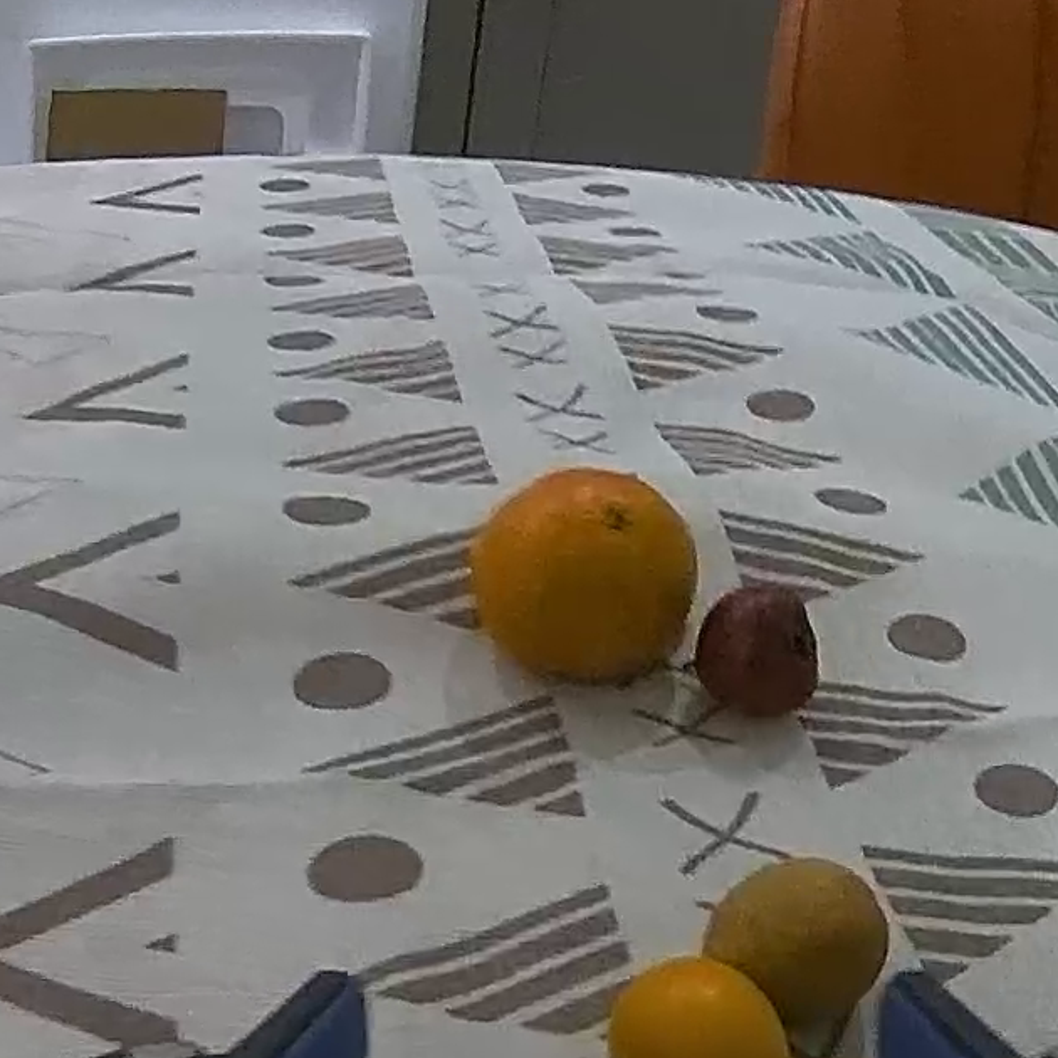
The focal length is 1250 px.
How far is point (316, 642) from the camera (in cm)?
23.3
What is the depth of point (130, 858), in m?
0.19
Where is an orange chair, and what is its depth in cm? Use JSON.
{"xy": [1050, 56], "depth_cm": 74.4}
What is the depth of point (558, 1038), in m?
0.18
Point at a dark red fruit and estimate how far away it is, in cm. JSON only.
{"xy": [754, 655], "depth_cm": 22.7}
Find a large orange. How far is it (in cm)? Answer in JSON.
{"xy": [585, 575], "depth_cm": 22.0}
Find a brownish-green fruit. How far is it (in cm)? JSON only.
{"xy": [800, 932], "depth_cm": 17.6}
